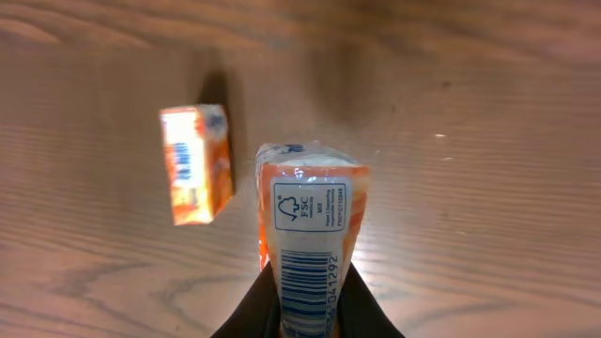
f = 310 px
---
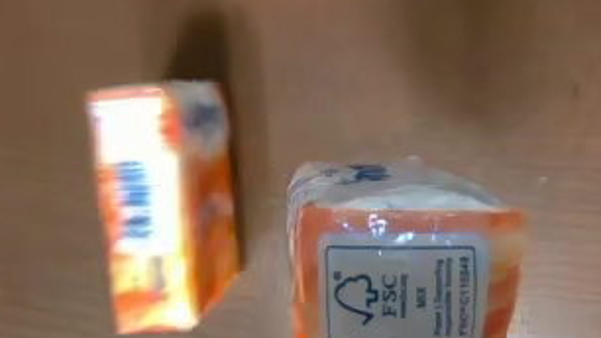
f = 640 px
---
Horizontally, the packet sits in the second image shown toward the left.
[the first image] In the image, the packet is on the left.
